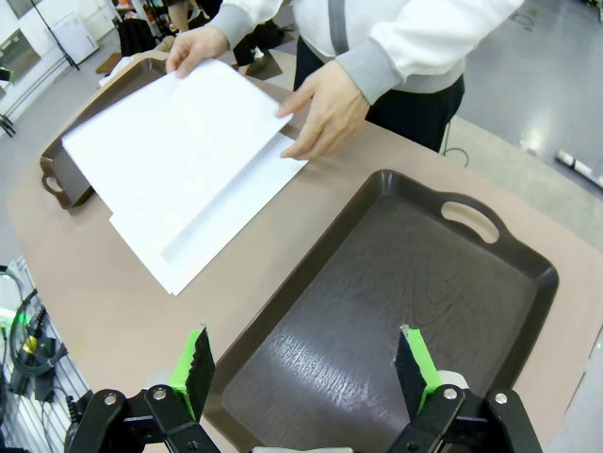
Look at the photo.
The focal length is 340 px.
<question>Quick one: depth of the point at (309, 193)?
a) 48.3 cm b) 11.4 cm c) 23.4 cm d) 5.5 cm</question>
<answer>a</answer>
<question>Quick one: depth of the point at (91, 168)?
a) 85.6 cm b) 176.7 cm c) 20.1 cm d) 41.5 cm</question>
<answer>d</answer>
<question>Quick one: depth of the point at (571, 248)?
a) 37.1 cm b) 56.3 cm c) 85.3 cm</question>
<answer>a</answer>
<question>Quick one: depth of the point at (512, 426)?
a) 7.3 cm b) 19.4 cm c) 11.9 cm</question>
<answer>a</answer>
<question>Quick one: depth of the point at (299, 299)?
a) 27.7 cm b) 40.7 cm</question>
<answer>b</answer>
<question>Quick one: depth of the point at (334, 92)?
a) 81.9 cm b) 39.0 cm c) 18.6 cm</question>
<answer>b</answer>
